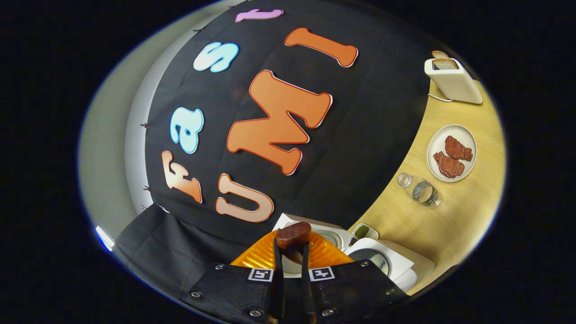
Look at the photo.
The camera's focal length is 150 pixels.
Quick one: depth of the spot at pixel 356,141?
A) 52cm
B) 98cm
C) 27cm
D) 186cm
A
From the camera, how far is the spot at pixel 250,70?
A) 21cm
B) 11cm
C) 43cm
C
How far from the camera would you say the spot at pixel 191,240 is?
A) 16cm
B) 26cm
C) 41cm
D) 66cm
D
